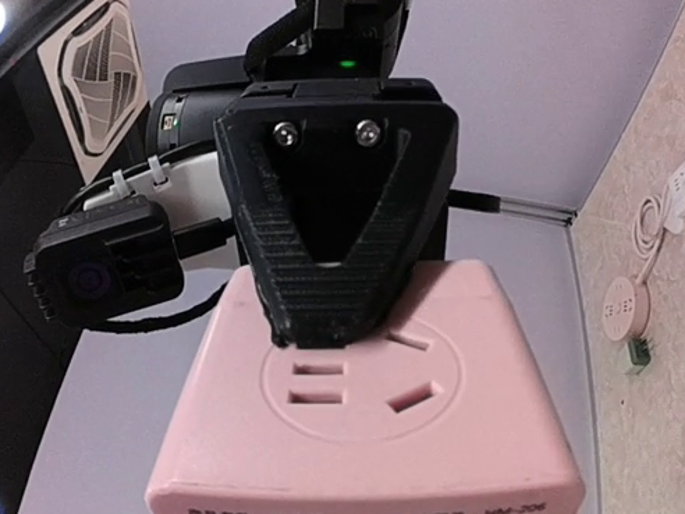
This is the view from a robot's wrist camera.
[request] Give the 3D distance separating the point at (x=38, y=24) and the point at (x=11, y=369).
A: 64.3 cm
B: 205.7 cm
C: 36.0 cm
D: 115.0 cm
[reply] B
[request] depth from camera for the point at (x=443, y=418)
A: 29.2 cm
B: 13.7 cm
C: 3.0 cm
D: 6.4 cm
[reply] D
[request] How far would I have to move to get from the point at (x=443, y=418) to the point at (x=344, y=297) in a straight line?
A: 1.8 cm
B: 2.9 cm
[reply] B
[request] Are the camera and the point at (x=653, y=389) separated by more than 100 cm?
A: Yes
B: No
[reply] B
